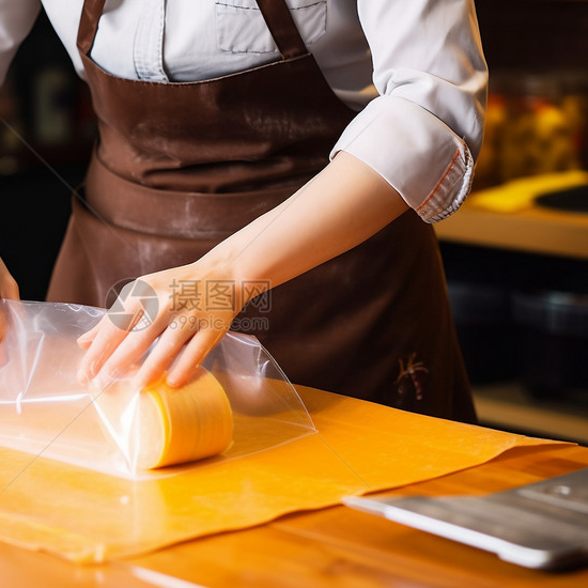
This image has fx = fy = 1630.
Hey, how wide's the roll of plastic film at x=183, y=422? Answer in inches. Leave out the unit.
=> 3.3
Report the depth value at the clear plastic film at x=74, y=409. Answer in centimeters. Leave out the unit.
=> 134.7
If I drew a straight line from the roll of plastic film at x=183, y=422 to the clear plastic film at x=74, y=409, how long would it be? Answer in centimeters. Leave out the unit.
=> 13.0
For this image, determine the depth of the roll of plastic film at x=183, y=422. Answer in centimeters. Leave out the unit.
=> 125.4
